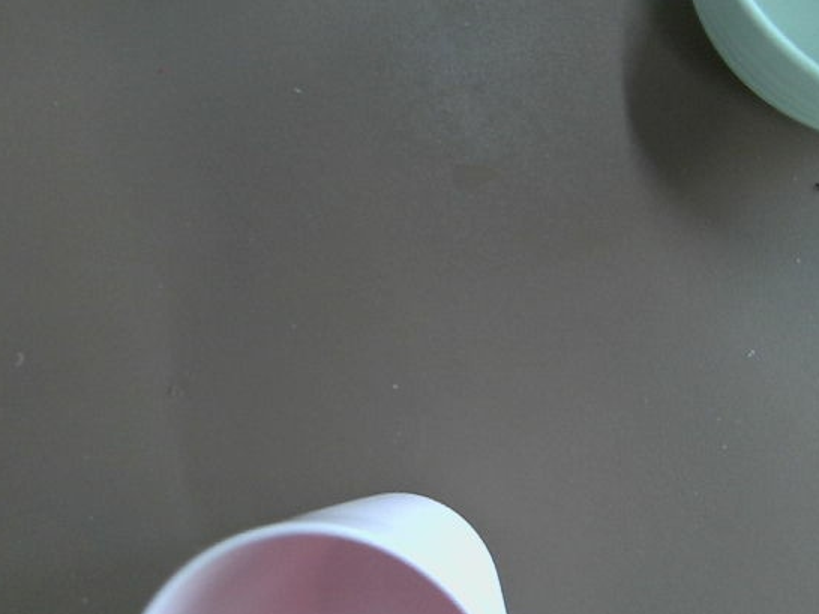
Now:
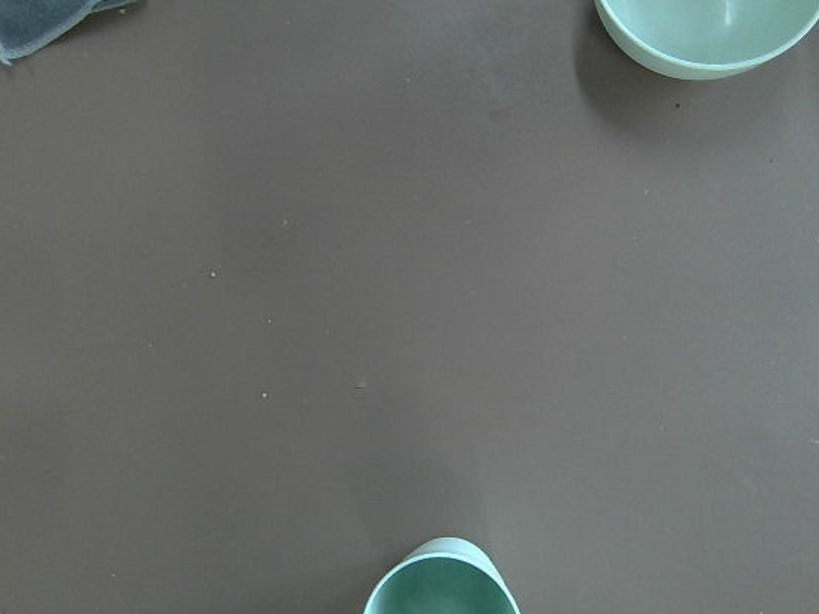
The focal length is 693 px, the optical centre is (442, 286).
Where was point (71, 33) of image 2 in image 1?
out of view
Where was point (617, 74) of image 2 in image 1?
[706, 115]
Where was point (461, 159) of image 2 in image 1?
[388, 258]
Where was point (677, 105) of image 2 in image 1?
[818, 187]
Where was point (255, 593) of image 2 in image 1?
out of view
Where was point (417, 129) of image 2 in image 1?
[307, 190]
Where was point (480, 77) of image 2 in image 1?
[441, 97]
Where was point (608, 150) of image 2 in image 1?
[680, 265]
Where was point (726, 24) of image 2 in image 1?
out of view
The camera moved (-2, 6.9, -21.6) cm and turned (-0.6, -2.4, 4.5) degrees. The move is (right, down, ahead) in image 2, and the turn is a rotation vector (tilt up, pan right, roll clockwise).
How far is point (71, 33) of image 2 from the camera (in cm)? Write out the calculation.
Match in image 1: out of view, so can't triangulate
Estimated depth ≈ 45.4 cm
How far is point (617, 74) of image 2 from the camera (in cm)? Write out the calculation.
Match in image 1: (706, 115)
Lens distortion: small
With the camera's turn undone = (706, 115) rotated by (0.6, 2.4, -4.5) degrees = (726, 83)
Disparity in x = 726 − 617 = 109 px
Pixels from centre = 726 − 442 = 284 px
Depth = (focal length × move right − pixels from centre × move ahead) ÷ disparity = (693 × (-2) − 284 × (-21.6)) ÷ 109 = (-1386 − (-6134.4)) ÷ 109 = 4748.4 ÷ 109 = 43.6 cm
